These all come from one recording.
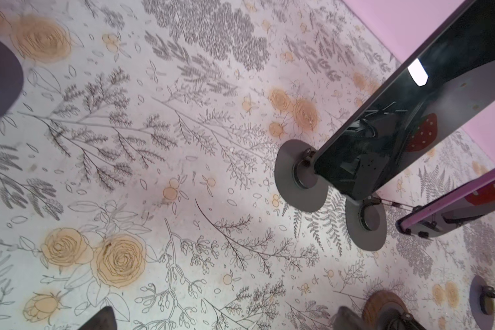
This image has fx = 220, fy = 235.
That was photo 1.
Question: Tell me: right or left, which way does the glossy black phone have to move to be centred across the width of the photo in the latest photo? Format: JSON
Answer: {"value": "left"}

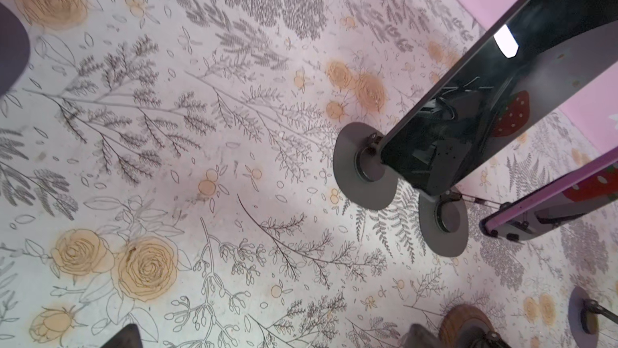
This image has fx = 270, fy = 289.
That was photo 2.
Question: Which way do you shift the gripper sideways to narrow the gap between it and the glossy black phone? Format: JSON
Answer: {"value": "right"}

